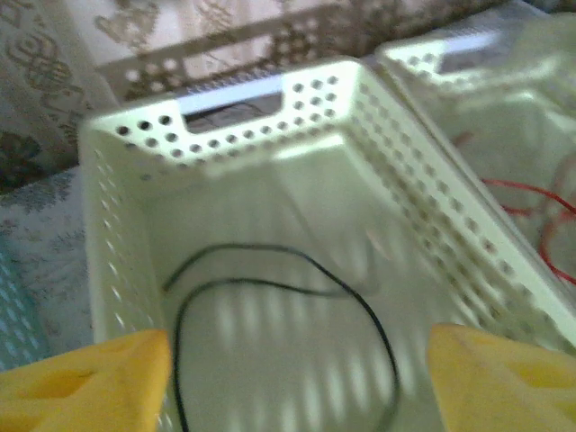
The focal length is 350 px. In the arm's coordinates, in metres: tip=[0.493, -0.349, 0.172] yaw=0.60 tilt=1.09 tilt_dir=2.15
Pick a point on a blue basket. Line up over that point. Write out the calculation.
Blue basket: pixel (22, 337)
Spot straight below the gripper: (289, 415)
Error right in the image ≈ -0.162 m
Error up in the image ≈ 0.040 m
Image right, in the arm's axes = (cos(yaw), sin(yaw)) = (cos(0.60), sin(0.60)) = (0.825, 0.565)
Image up, in the arm's axes = (-sin(yaw), cos(yaw)) = (-0.565, 0.825)
Move = error right × image right + error up × image up = -0.162 × (0.825, 0.565) + 0.040 × (-0.565, 0.825) = (-0.156, -0.059) m
New position = tip + move = (0.493, -0.349) + (-0.156, -0.059) = (0.337, -0.408) m
Length of the move = √((-0.156)² + (-0.059)²) = 0.167 m
Lined up before moving (within 0.02 m)? 0.167 ≥ 0.02, so no
